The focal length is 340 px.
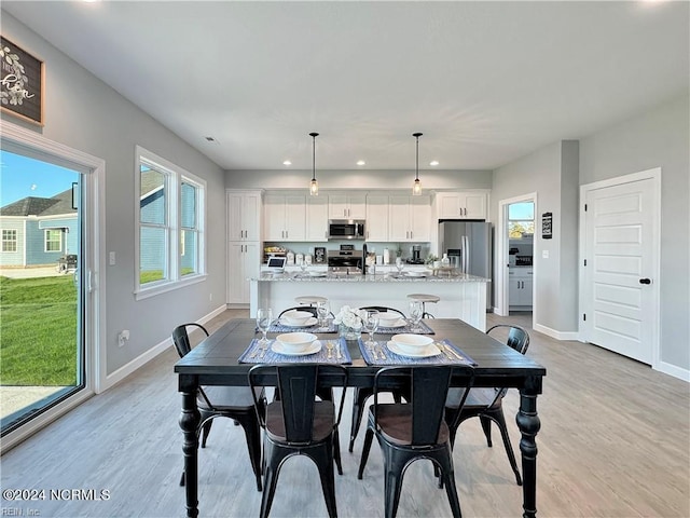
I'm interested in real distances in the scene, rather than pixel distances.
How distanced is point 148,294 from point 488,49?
3918mm

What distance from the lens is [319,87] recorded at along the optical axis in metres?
3.08

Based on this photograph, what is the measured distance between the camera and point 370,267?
4805 mm

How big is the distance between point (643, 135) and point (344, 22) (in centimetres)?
355

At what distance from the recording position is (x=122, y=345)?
3217mm

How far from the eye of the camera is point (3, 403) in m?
2.20

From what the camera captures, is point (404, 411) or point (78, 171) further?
point (78, 171)

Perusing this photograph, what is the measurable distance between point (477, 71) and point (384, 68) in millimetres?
772

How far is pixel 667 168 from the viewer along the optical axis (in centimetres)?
340

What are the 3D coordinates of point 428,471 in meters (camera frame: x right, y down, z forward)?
(0.48, 1.22, 1.95)

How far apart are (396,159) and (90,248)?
4.34 m

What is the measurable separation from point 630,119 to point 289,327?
4400 mm

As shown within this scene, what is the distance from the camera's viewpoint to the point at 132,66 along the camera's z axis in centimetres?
271

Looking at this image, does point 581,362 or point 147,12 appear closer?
point 147,12

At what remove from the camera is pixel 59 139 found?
2469mm

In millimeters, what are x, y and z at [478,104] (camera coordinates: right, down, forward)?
(1353, -1572, 3426)

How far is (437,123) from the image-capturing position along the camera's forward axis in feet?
13.0

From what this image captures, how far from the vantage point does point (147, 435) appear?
7.47ft

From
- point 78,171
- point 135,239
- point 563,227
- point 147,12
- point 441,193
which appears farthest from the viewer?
point 441,193

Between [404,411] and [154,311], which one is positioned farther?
[154,311]

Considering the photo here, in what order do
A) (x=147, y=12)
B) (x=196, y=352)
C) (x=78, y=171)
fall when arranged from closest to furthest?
(x=196, y=352)
(x=147, y=12)
(x=78, y=171)

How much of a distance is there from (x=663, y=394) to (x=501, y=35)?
3.26 metres

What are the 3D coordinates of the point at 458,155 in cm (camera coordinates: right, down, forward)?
(182, -164, 539)
